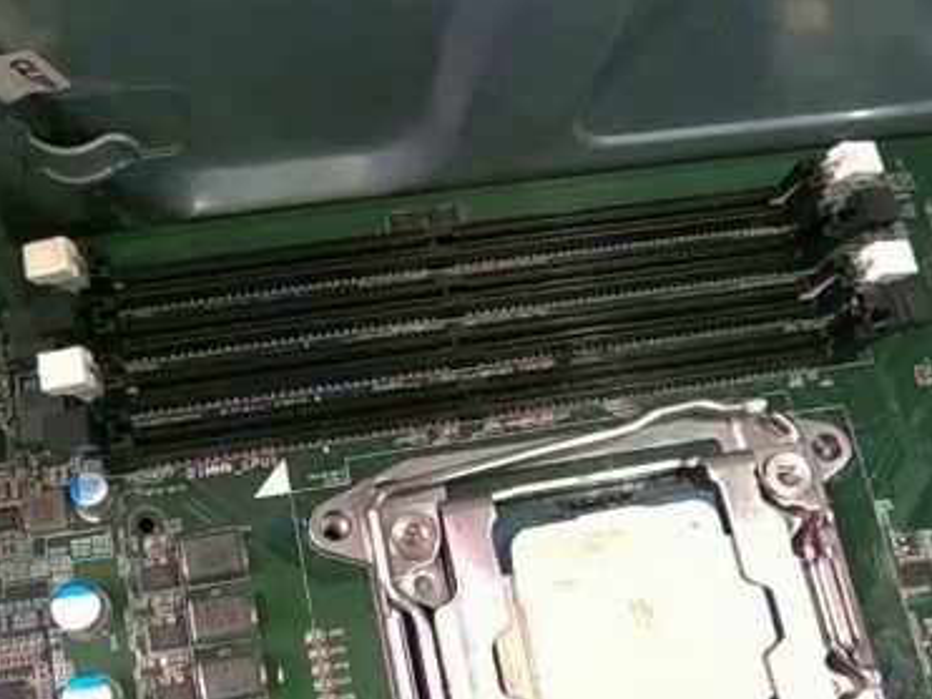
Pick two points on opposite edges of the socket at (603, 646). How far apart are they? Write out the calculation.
Actual span ≈ 8.3 cm
Endpoints: (395, 688), (856, 596)
Span in pixels = √((856 − 395)² + (688 − 596)²) = 470 px
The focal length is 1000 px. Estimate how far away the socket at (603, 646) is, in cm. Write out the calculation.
Depth = focal length × actual span ÷ span in pixels = 1000 × 8.3 ÷ 470 = 17.7 cm
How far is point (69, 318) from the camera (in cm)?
16.2
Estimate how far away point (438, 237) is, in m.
0.188
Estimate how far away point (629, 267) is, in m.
0.190
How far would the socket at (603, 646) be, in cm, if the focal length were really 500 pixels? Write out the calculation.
Depth = focal length × actual span ÷ span in pixels = 500 × 8.3 ÷ 470 = 8.8 cm
